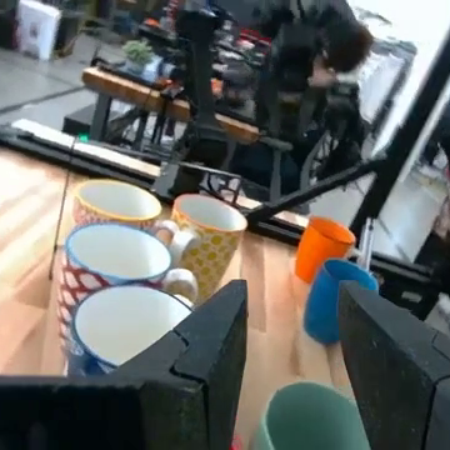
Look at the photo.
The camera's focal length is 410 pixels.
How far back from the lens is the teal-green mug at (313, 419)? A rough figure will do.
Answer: 29 cm.
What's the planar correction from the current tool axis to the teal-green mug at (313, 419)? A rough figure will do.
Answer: 3 cm to the right; 18 cm down.
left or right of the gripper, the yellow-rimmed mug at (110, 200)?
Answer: Left.
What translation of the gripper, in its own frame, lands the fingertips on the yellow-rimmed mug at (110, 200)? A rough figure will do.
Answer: 17 cm to the left; 6 cm down; 30 cm forward.
